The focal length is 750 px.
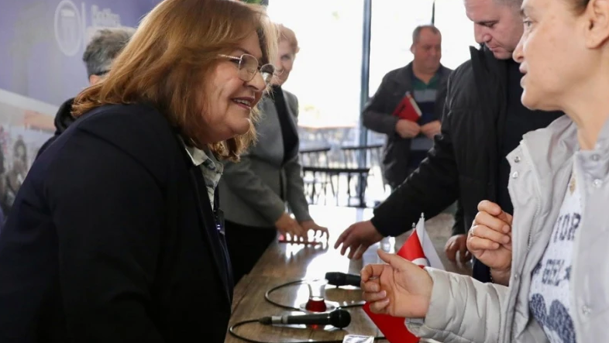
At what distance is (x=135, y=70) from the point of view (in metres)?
1.46

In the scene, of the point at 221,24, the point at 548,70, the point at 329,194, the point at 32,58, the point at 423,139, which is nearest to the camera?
the point at 548,70

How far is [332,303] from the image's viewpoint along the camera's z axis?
7.07 feet

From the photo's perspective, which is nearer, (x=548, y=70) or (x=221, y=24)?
(x=548, y=70)

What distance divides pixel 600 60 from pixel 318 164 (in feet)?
22.4

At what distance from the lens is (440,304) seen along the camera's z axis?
147cm

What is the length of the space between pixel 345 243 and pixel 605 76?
1.63 meters

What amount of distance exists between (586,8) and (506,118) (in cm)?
129

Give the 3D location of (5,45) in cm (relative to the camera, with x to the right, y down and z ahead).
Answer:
(-113, -48, 289)

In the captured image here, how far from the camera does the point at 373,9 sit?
8451mm

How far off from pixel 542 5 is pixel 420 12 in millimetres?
7807

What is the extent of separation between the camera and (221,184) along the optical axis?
10.7 feet

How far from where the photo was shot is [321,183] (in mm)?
7154

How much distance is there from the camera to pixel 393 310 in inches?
59.9

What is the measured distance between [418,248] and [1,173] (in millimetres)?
1812

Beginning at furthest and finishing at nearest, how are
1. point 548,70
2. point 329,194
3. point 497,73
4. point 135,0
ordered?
point 329,194, point 135,0, point 497,73, point 548,70

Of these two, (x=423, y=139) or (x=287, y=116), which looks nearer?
(x=287, y=116)

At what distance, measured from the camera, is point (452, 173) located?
8.81 feet

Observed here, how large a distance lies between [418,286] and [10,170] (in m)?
1.98

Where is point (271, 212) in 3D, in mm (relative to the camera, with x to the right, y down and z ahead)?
(-139, 174, 3189)

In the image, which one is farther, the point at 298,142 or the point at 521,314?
the point at 298,142

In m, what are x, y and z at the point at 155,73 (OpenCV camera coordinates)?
(-0.29, -0.19, 1.45)

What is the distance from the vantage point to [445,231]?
134 inches
